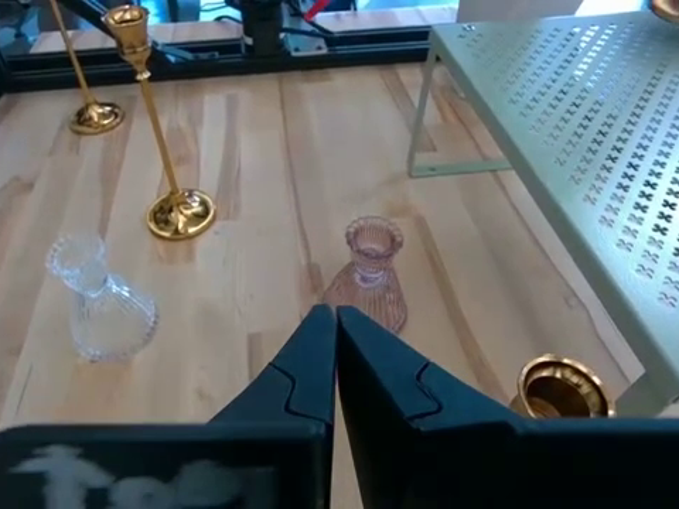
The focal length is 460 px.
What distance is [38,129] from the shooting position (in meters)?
0.531

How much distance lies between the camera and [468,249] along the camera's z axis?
0.428 m

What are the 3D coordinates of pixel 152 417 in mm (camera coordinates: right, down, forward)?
(-131, 115, 312)

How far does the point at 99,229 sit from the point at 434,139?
0.374 metres

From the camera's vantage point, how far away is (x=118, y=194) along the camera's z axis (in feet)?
1.508

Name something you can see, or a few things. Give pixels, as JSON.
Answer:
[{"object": "pink glass holder", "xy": [372, 269]}]

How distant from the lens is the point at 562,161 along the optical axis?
0.272 m

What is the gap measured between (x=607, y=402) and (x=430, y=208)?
307 millimetres

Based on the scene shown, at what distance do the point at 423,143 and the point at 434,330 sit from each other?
0.247 m

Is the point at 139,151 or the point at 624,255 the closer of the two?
the point at 624,255

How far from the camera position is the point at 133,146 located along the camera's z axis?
513 millimetres

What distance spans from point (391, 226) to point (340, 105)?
31.1 centimetres

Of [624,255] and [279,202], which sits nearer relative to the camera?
[624,255]

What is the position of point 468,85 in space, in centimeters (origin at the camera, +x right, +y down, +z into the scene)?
(9.0, -11.9, 33.0)

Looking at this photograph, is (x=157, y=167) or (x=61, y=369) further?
(x=157, y=167)

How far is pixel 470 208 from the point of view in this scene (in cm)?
46.4

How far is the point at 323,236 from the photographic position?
1.417ft

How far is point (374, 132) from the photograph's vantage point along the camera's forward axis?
54.5 cm
